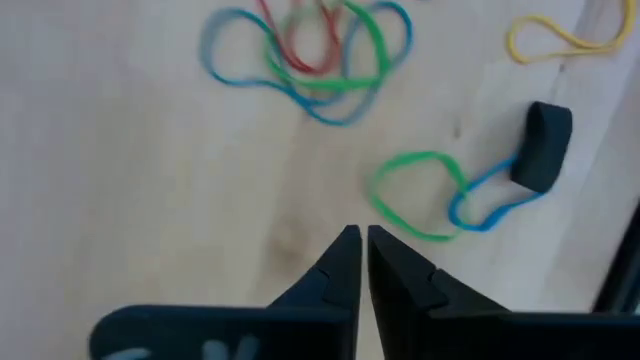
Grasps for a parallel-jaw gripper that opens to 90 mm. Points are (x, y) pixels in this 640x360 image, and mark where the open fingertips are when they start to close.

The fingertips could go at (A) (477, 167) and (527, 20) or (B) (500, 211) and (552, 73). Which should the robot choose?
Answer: B

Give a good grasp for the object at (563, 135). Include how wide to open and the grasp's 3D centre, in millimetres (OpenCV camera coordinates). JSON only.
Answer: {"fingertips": [[511, 206], [559, 86]], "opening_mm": 77, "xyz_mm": [129, -22, 196]}

